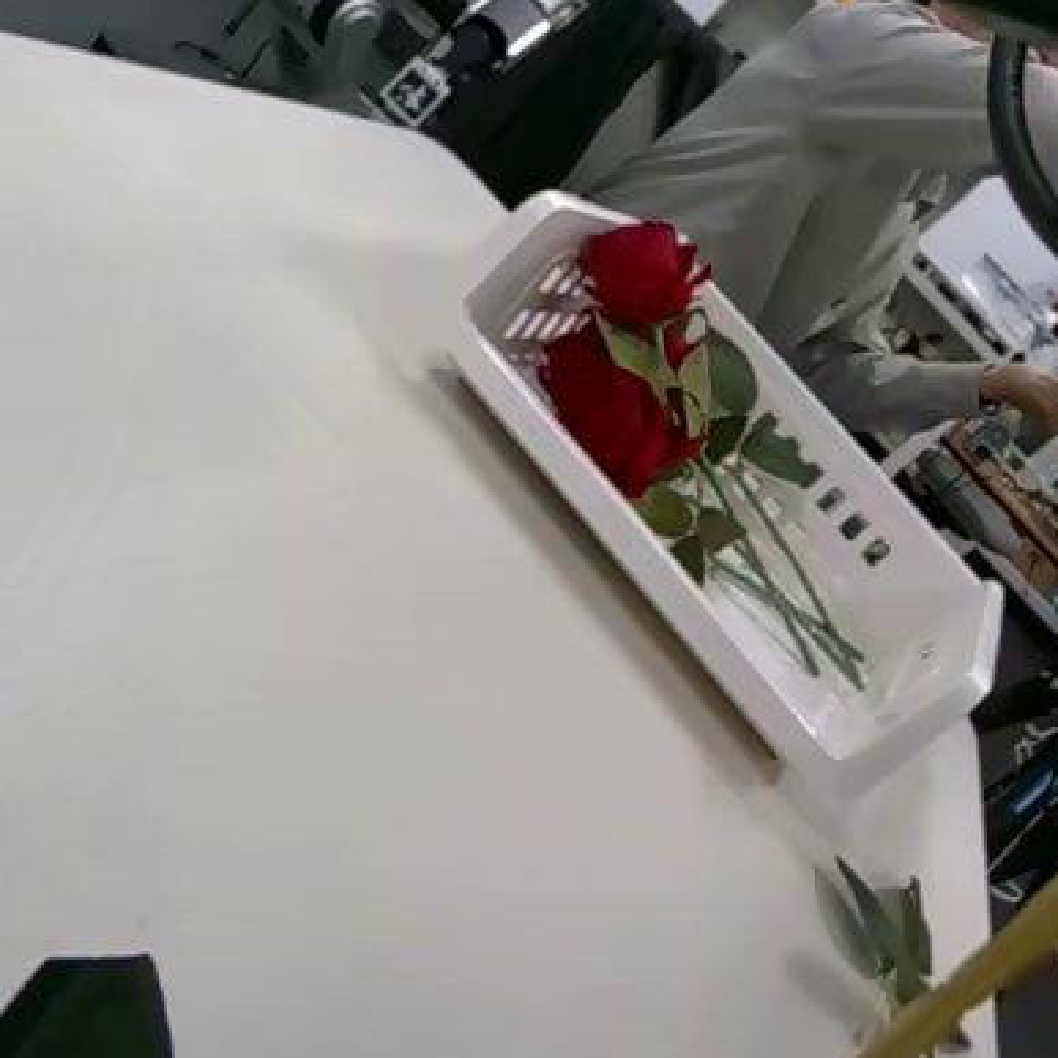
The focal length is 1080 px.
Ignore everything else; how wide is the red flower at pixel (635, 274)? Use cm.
6.9
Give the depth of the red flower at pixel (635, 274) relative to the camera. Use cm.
66.5
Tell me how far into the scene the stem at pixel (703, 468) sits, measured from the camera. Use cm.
69.0
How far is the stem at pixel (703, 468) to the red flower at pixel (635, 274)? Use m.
0.131
